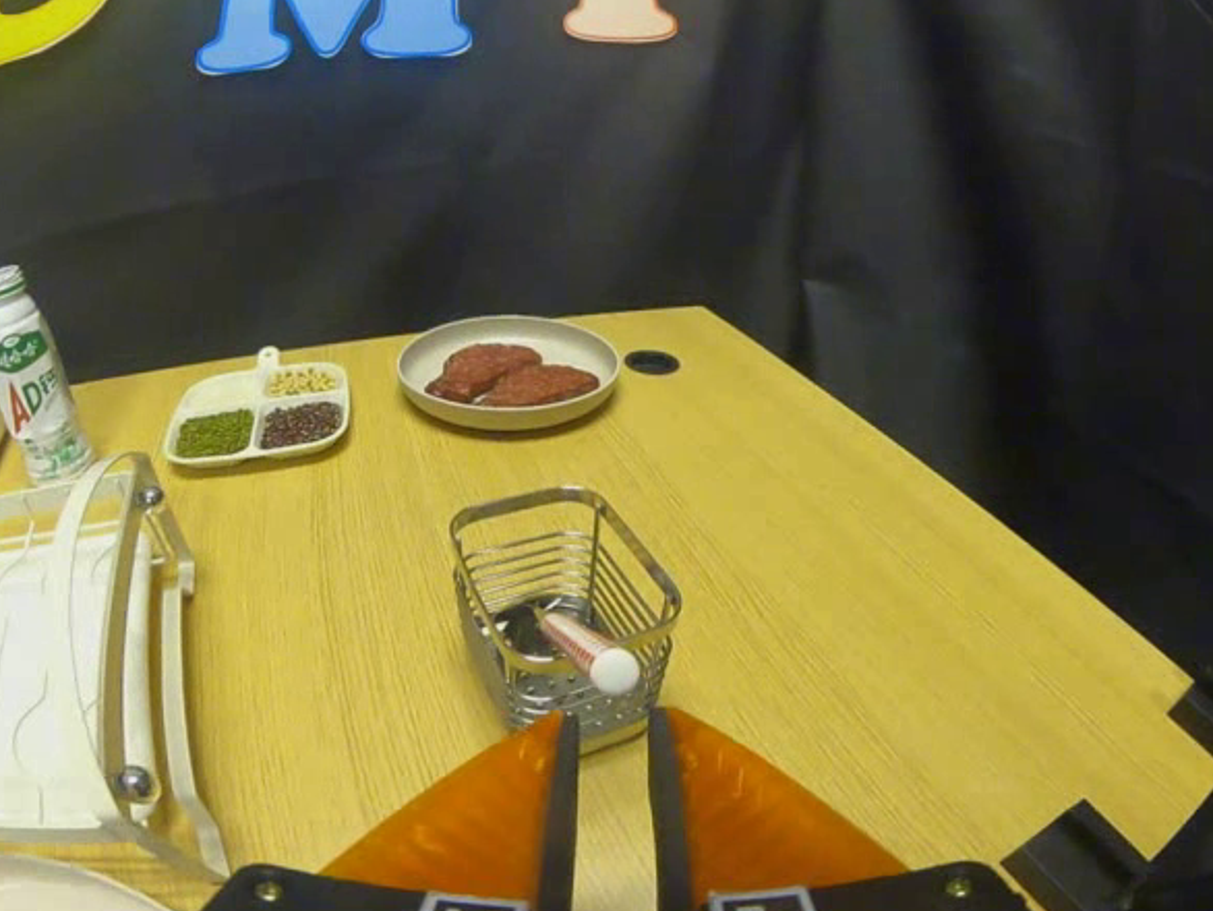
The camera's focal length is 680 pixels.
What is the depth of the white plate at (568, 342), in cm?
59.6
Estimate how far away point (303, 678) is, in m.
0.290
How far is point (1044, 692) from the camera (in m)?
0.281
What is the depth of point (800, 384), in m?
0.599
